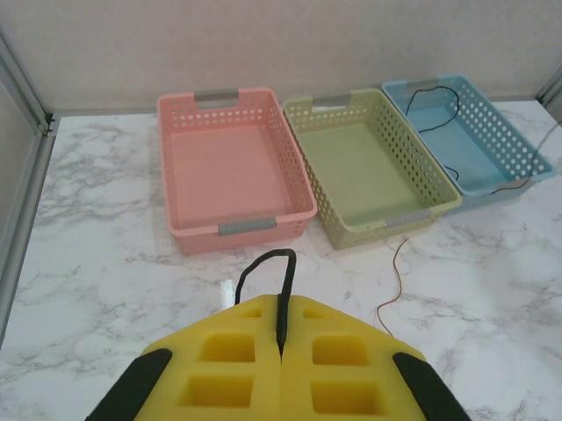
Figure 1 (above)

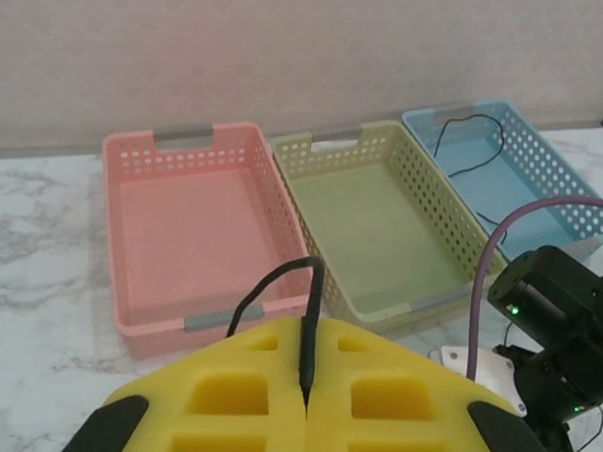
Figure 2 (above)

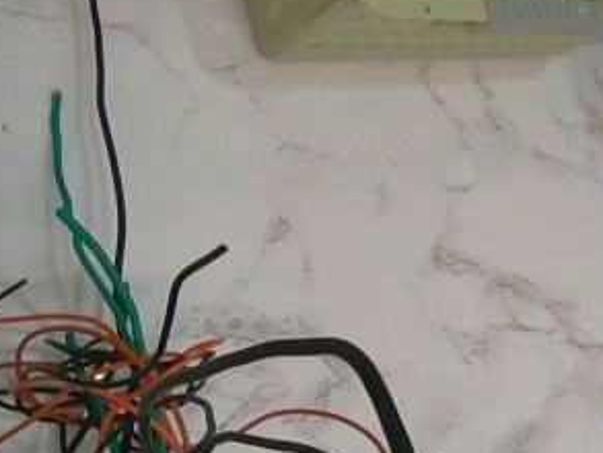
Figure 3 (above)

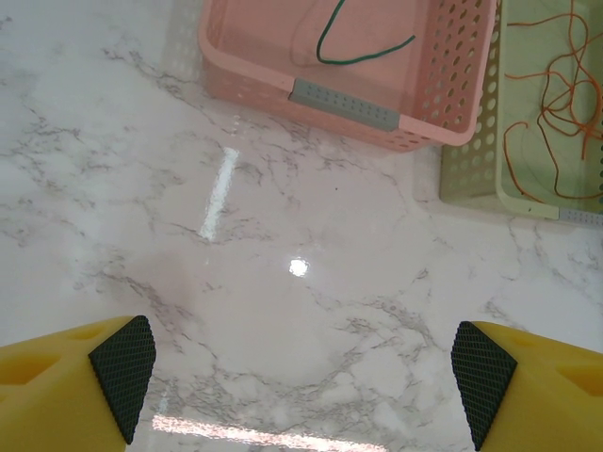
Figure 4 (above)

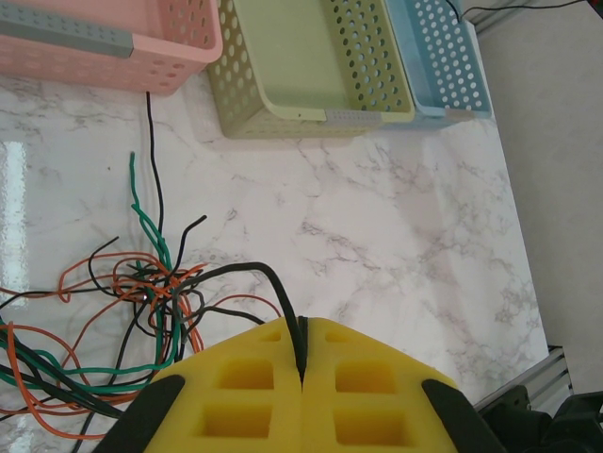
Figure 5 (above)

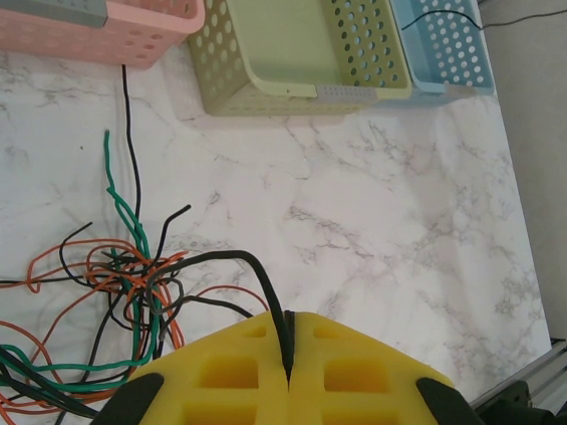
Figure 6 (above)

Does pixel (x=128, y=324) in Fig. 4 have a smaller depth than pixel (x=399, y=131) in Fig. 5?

yes

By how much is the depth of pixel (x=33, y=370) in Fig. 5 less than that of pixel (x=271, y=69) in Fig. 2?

49.7 cm

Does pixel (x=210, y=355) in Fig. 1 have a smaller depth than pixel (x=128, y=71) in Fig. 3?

yes

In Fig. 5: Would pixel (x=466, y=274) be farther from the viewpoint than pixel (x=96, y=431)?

yes

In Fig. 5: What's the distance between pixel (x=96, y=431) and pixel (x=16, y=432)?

4.4 cm

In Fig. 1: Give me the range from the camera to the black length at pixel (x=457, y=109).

75.7 cm

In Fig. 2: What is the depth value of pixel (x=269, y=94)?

75.5 cm

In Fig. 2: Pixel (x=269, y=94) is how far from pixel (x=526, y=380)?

52.6 cm

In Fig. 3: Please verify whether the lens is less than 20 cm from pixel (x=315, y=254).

no

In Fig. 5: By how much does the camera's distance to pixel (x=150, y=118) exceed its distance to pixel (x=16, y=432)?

8.6 cm

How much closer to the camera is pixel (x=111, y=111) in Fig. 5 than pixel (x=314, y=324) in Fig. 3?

4.7 cm

